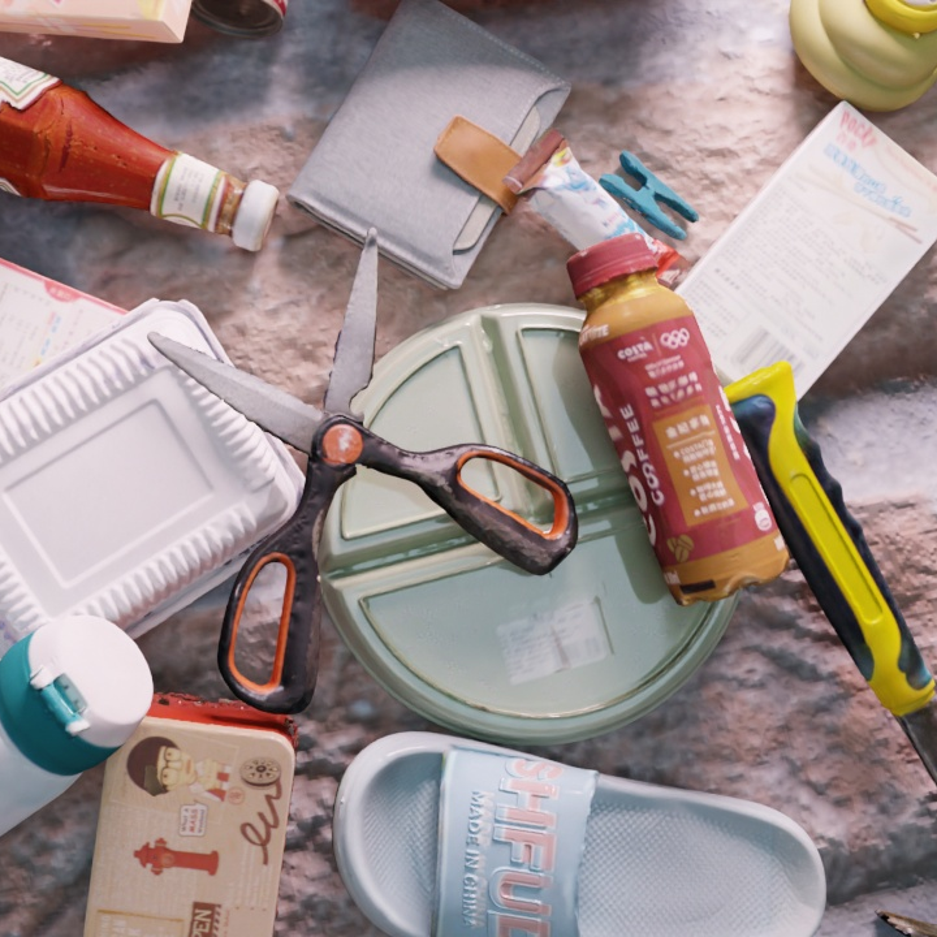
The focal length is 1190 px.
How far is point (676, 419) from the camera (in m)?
0.541
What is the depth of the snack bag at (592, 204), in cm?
61.5
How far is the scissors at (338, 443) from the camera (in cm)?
55.4
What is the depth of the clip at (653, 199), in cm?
63.1
